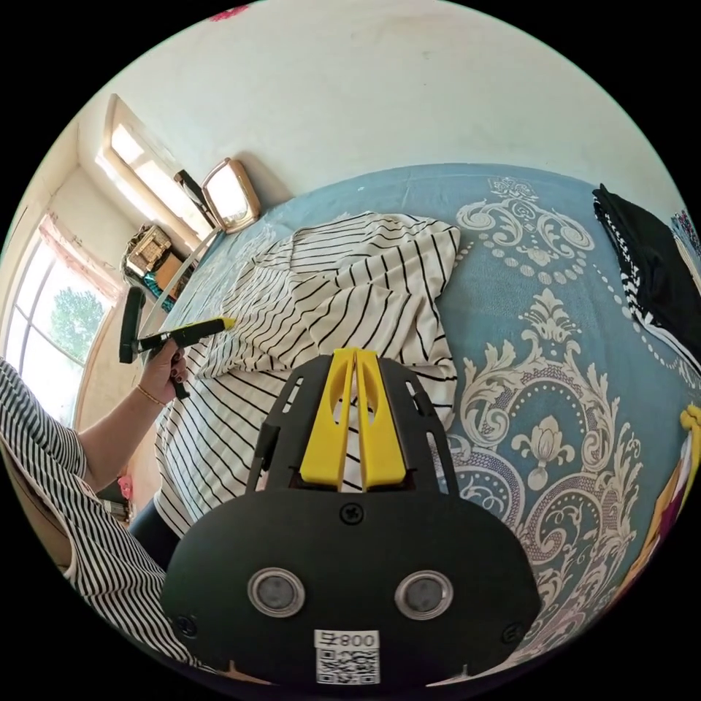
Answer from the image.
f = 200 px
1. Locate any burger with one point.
The camera can't see the burger from here.
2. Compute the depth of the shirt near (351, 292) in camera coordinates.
29.5 cm
